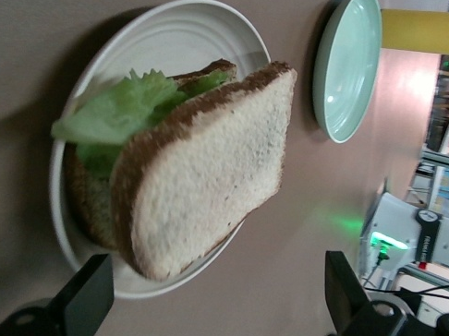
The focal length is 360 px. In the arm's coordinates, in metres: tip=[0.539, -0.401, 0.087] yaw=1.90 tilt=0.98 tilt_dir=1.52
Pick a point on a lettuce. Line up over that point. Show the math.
Lettuce: at (119, 108)
Where the gripper would land: (171, 232)
Gap right in the picture ≈ 0.004 m
Gap up in the picture ≈ 0.060 m
Picture right, in the arm's axes = (cos(yaw), sin(yaw)) = (cos(1.90), sin(1.90)) = (-0.323, 0.946)
Picture up, in the arm's axes = (-sin(yaw), cos(yaw)) = (-0.946, -0.323)
Move = gap right × picture right + gap up × picture up = 0.004 × (-0.323, 0.946) + 0.060 × (-0.946, -0.323) = (-0.058, -0.016) m
Target = tip + move = (0.539, -0.401) + (-0.058, -0.016) = (0.481, -0.417) m
Length of the move = √((-0.058)² + (-0.016)²) = 0.060 m
Lined up already (within 0.02 m)? 0.060 ≥ 0.02, so no
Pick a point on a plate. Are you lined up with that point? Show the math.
Plate: at (177, 37)
Where the gripper would land: (171, 232)
Gap right in the picture ≈ 0.075 m
Gap up in the picture ≈ 0.082 m
Picture right, in the arm's axes = (cos(yaw), sin(yaw)) = (cos(1.90), sin(1.90)) = (-0.323, 0.946)
Picture up, in the arm's axes = (-sin(yaw), cos(yaw)) = (-0.946, -0.323)
Move = gap right × picture right + gap up × picture up = 0.075 × (-0.323, 0.946) + 0.082 × (-0.946, -0.323) = (-0.102, 0.044) m
Target = tip + move = (0.539, -0.401) + (-0.102, 0.044) = (0.437, -0.357) m
Length of the move = √((-0.102)² + 0.044²) = 0.111 m
Lined up (within 0.02 m)? 0.111 ≥ 0.02, so no
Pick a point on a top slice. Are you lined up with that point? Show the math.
Top slice: at (213, 166)
Where the gripper would land: (171, 232)
Gap right in the picture ≈ 0.033 m
Gap up in the picture ≈ 0.023 m
Picture right, in the arm's axes = (cos(yaw), sin(yaw)) = (cos(1.90), sin(1.90)) = (-0.323, 0.946)
Picture up, in the arm's axes = (-sin(yaw), cos(yaw)) = (-0.946, -0.323)
Move = gap right × picture right + gap up × picture up = 0.033 × (-0.323, 0.946) + 0.023 × (-0.946, -0.323) = (-0.032, 0.024) m
Target = tip + move = (0.539, -0.401) + (-0.032, 0.024) = (0.507, -0.377) m
Length of the move = √((-0.032)² + 0.024²) = 0.040 m
Lined up (within 0.02 m)? 0.040 ≥ 0.02, so no
